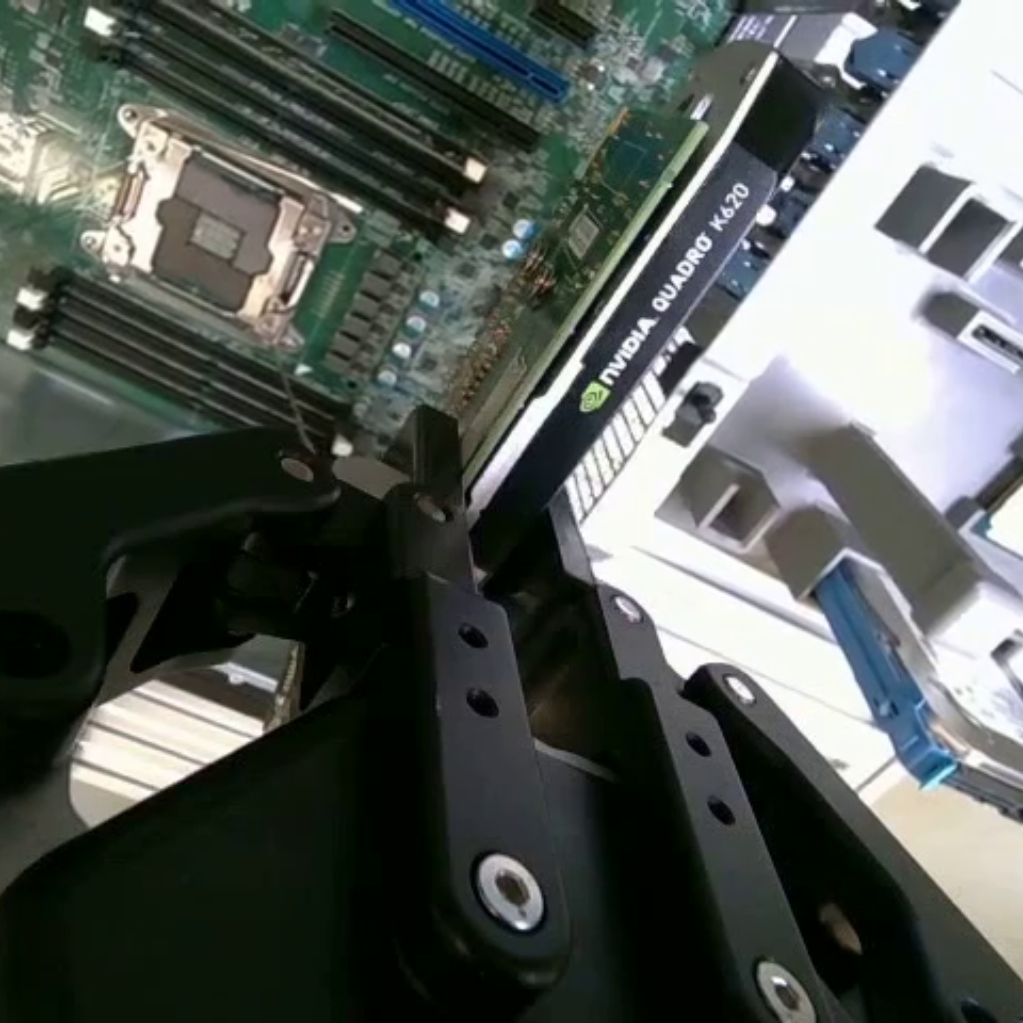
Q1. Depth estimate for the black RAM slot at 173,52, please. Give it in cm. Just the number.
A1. 32

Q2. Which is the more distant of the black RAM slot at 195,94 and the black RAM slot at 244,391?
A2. black RAM slot at 244,391

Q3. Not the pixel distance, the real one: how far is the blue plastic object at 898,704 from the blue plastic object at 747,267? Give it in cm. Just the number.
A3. 21

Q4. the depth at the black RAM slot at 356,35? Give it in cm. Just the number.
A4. 32

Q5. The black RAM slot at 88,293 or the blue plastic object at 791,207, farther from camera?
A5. black RAM slot

